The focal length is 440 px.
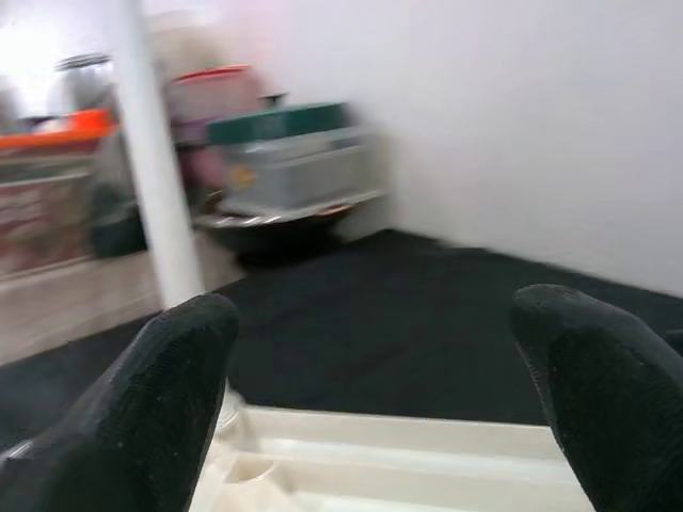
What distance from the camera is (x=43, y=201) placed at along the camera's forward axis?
2.801 ft

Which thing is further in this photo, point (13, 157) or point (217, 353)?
point (13, 157)

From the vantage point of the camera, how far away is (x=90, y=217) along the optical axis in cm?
89.8

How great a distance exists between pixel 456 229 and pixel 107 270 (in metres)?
0.737

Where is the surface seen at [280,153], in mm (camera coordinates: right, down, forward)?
(-117, -184, 776)

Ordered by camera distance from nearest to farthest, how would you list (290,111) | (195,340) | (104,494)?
(104,494), (195,340), (290,111)

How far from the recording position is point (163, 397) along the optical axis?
0.067 meters

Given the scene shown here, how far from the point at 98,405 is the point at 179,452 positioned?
0.017 meters

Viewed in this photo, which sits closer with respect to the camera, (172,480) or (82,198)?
(172,480)

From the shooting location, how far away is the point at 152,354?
6.9cm

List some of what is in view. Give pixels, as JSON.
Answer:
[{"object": "upright leg", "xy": [149, 181]}]

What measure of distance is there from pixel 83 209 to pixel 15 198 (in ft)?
0.373

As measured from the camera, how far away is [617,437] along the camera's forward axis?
2.65 inches

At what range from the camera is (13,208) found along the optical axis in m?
0.831

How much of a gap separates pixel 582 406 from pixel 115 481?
0.074 meters

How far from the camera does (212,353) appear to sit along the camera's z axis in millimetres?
84

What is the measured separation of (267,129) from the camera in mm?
805

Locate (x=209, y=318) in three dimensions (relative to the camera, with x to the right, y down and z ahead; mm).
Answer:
(-27, 12, 85)
